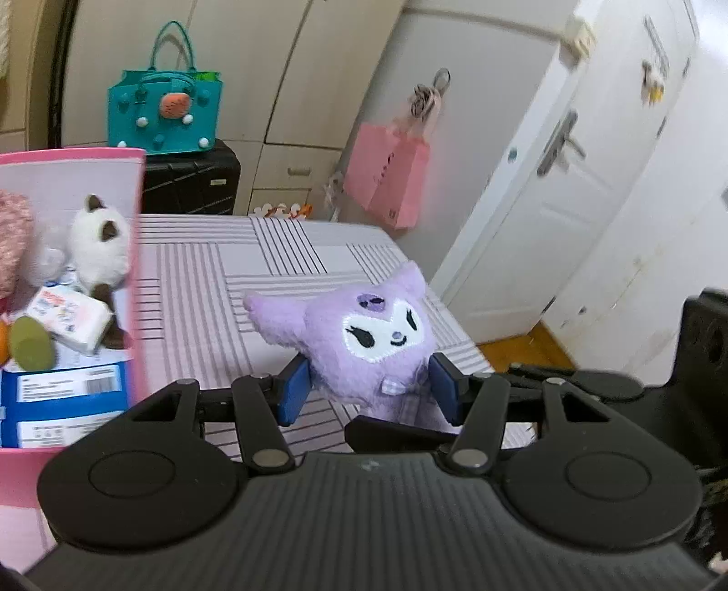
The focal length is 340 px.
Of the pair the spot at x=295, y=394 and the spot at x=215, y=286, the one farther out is the spot at x=215, y=286.
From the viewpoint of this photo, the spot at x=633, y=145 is 94.7 cm away.
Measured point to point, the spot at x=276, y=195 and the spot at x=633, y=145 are 143.3 cm apart.
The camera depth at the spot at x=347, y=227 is 50.5 cm.
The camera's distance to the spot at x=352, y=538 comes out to 3.7 cm.
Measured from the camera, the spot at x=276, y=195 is 122.8 cm away.
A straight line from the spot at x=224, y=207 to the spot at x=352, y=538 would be 97.1 cm long.
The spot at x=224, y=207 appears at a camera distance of 88.7 cm.
